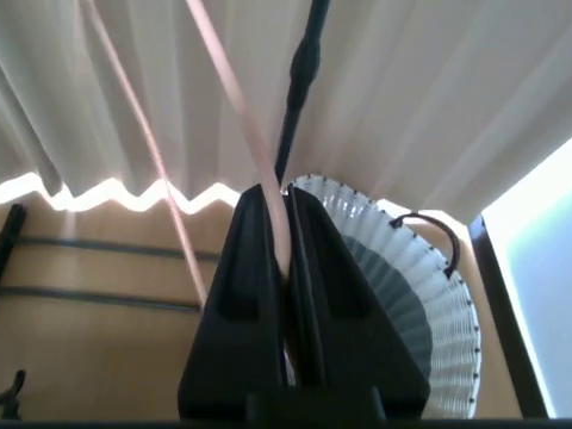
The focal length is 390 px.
Input: distance from point (14, 292) to point (564, 210) (centimetres)? Format: JSON
Output: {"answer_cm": 142.6}
Input: How far back from the lens is point (14, 292) (centimetres)? Format: JSON
Output: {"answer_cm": 96.8}
Input: What is the true 3D distance from point (97, 81) to point (72, 232) (centimetres)? Format: JSON
Output: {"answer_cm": 49.2}
Input: So how far is point (157, 198) from point (510, 323) (centimetres)? Format: JSON
Output: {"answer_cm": 108.5}
Input: Give me the range from the camera to point (305, 137). (Unit: centimetres) Format: JSON
Output: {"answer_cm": 108.7}
